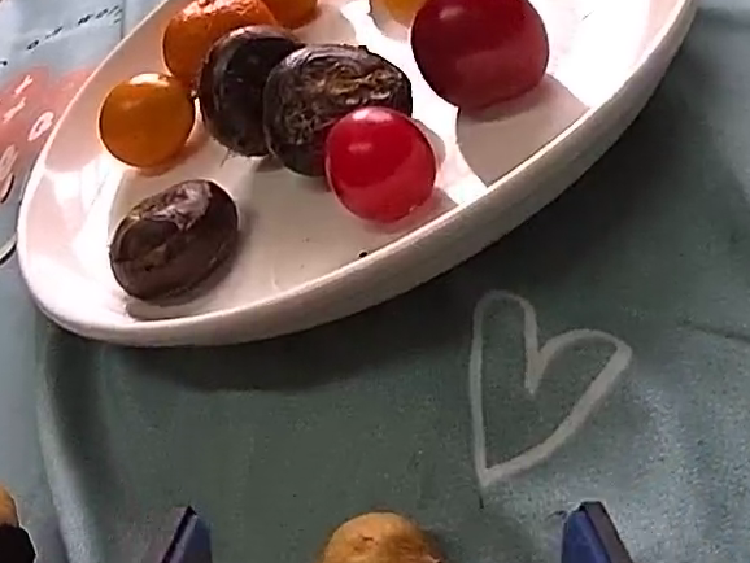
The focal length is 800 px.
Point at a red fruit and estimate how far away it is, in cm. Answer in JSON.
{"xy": [478, 39], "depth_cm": 21.1}
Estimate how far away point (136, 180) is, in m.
0.303
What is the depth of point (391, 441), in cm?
18.6
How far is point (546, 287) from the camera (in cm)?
18.9
